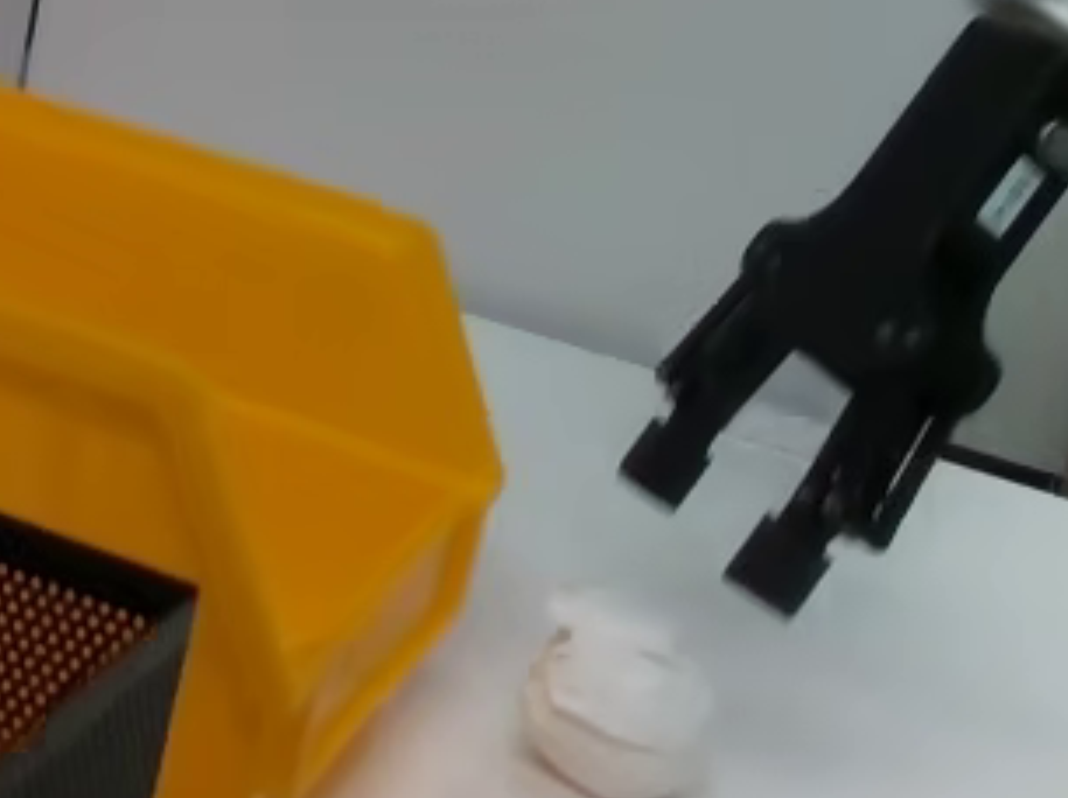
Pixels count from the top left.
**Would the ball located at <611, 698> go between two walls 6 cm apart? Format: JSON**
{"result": true}

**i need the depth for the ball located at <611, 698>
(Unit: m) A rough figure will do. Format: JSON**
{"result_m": 0.53}

